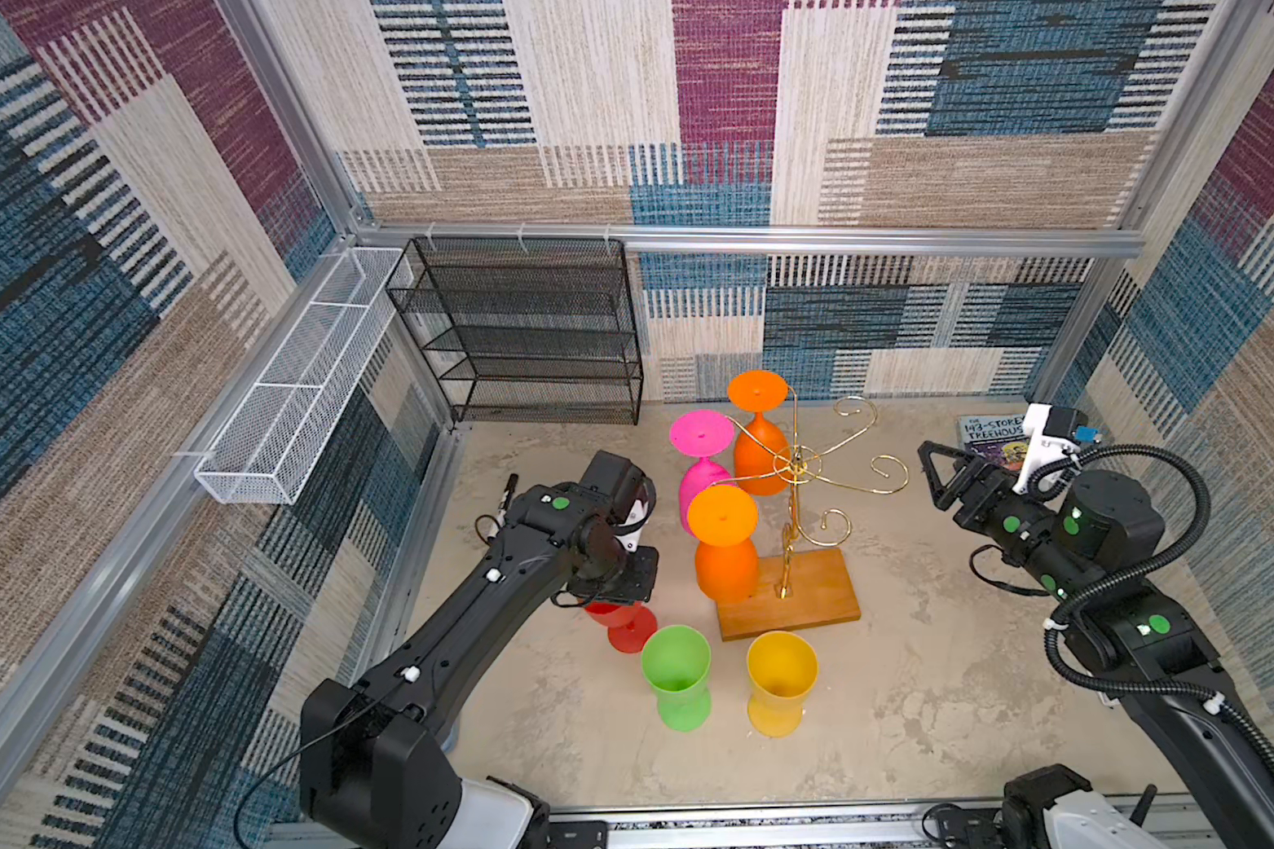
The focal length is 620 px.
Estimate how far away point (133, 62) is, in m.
0.603
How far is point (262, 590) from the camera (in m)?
0.768
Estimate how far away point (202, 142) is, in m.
0.688
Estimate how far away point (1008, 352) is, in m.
1.195
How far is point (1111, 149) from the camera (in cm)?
89.8
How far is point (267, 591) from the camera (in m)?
0.774
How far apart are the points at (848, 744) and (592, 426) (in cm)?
72.7
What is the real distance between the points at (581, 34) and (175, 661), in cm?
84.4
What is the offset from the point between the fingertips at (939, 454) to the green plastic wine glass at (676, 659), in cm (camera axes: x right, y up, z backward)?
-29.9, -26.1, -10.6
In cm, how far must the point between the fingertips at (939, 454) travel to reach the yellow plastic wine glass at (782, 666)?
33.2
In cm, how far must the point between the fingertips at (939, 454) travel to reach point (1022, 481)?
11.1
